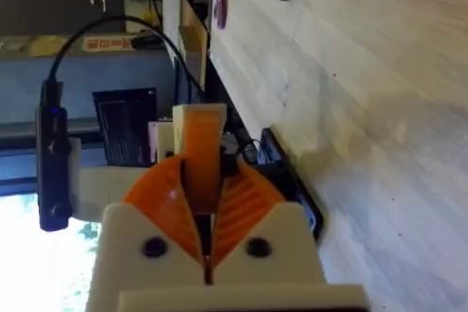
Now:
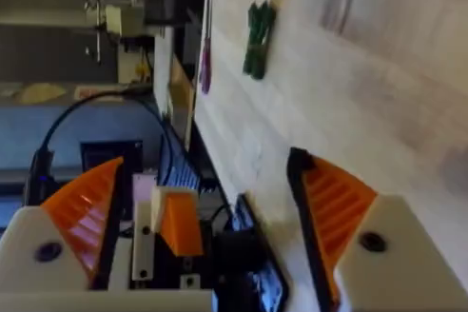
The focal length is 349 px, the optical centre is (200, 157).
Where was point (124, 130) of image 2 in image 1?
[135, 80]
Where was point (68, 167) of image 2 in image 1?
[84, 119]
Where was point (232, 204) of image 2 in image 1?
[256, 139]
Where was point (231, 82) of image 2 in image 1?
[251, 10]
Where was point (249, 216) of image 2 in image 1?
[276, 150]
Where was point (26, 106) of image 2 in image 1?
[35, 58]
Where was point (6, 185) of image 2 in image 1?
[24, 140]
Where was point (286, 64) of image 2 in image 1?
out of view
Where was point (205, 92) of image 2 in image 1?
[222, 27]
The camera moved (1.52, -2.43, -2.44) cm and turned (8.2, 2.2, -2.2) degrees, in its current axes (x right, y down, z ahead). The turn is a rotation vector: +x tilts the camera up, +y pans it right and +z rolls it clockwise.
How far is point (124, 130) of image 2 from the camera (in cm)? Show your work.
Same point in image 1: (135, 80)
Lens distortion: small
Corrected for the turn = (135, 80) rotated by (-8.2, -2.2, 2.2) degrees = (125, 128)
Disparity in y = 128 - 130 = -2 px, too small to triangulate
Estimated depth ≈ 373.7 cm
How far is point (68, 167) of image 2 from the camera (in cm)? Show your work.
Same point in image 1: (84, 119)
Lens distortion: small
Corrected for the turn = (84, 119) rotated by (-8.2, -2.2, 2.2) degrees = (70, 164)
Disparity in y = 164 - 167 = -3 px, too small to triangulate
Estimated depth ≈ 374.2 cm
